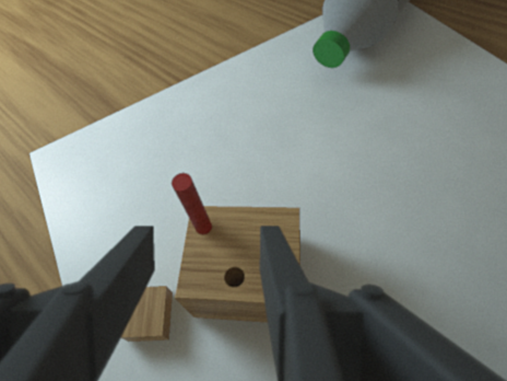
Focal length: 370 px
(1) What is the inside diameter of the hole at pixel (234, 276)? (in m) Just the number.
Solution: 0.012
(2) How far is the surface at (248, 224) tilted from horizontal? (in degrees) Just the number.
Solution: 0
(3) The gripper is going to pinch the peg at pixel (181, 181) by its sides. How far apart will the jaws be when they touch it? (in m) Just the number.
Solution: 0.011
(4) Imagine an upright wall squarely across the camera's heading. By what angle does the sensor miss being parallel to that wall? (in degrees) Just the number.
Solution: 59
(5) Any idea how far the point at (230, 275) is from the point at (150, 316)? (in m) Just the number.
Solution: 0.063
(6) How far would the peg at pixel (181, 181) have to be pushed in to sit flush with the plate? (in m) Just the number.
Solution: 0.054
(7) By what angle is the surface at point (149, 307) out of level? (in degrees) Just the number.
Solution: 0
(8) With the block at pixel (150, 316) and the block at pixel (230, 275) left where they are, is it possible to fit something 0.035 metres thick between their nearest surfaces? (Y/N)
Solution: N
